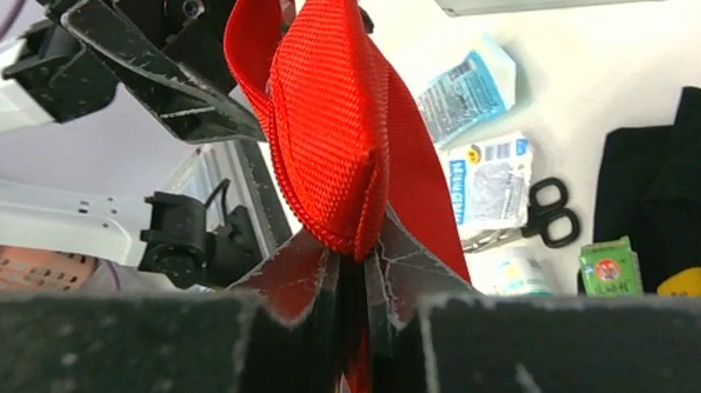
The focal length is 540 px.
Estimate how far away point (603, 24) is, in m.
0.502
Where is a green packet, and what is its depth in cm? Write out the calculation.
Pixel: (611, 273)
Edge pixels: (583, 274), (637, 265)
Size in pixels = √((637 - 583)² + (274 - 265)²) = 55 px
Real size ≈ 3.5 cm
Depth = focal length × real size / size in pixels = 540 × 3.5 / 55 = 34.4 cm
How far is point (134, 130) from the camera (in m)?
0.859
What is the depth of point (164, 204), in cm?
60.0
